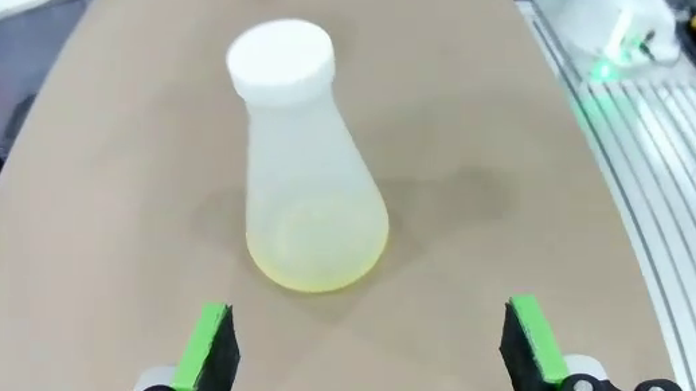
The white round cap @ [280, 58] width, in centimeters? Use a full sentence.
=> The white round cap @ [280, 58] is roughly 5.0 cm across.
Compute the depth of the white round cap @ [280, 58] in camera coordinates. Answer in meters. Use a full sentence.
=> Along the camera's viewing axis, the white round cap @ [280, 58] is 0.222 m out.
